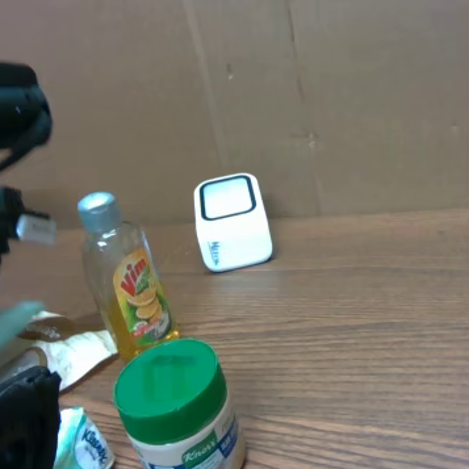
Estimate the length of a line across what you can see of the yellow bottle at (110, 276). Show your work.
True span ~ 5.9 cm
Opposite edges: (88, 285), (152, 261)
Apparent span = sqrt((152 - 88)**2 + (285 - 261)**2) = 68 px
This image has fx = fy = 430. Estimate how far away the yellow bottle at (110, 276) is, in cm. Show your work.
Depth = focal length * true span / apparent span = 430 * 5.9 / 68 = 37.3 cm
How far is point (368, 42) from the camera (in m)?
0.528
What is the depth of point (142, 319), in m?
0.384
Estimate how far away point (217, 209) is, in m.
0.552
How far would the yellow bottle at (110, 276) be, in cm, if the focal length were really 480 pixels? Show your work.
Depth = focal length * true span / apparent span = 480 * 5.9 / 68 = 41.6 cm
